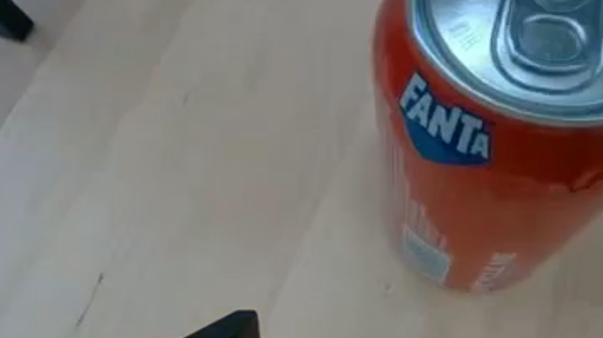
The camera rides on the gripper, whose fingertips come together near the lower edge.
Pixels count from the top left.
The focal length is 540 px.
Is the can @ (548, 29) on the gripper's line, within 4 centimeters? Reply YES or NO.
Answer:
NO
